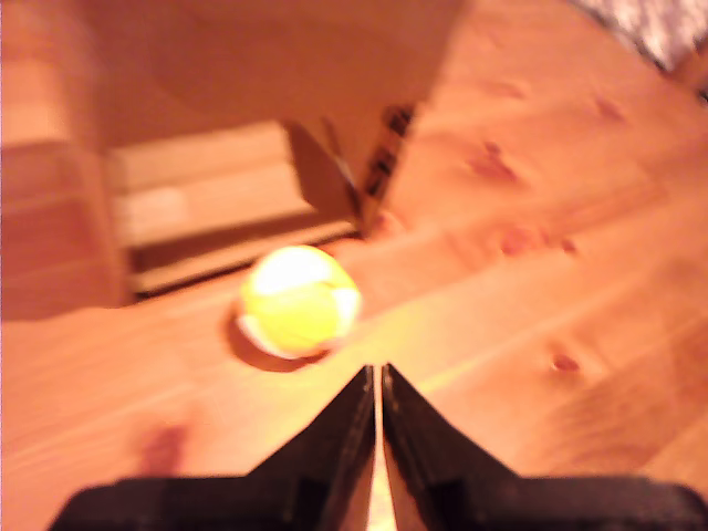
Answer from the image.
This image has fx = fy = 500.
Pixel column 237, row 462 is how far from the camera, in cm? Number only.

22.4

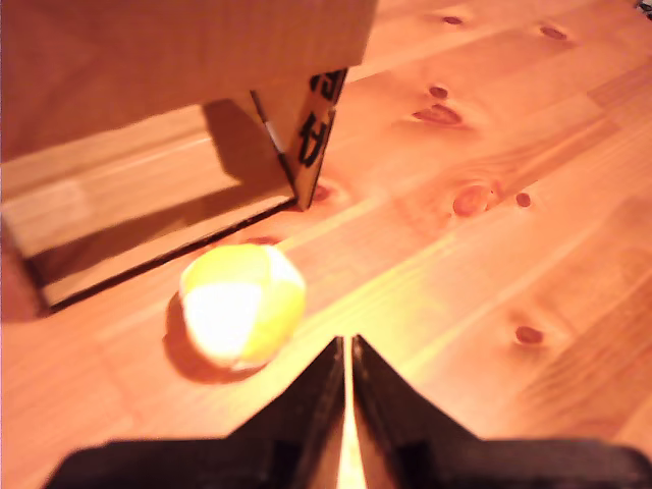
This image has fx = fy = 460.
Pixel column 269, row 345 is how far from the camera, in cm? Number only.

19.9

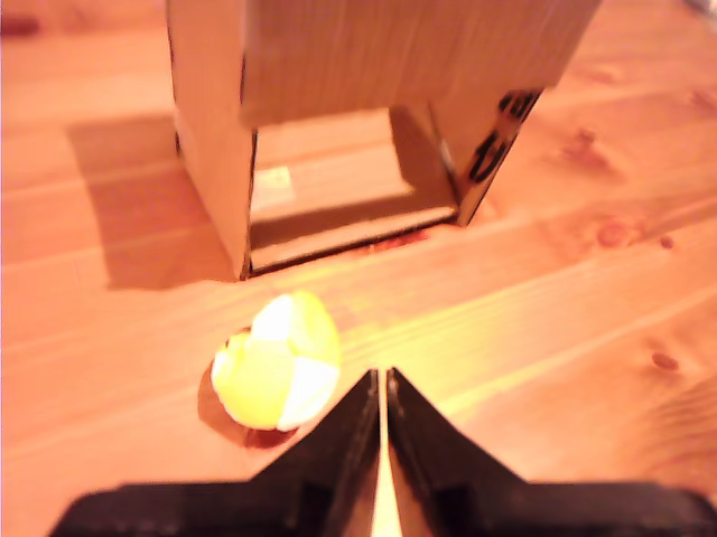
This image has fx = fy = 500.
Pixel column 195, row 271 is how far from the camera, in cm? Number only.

26.6

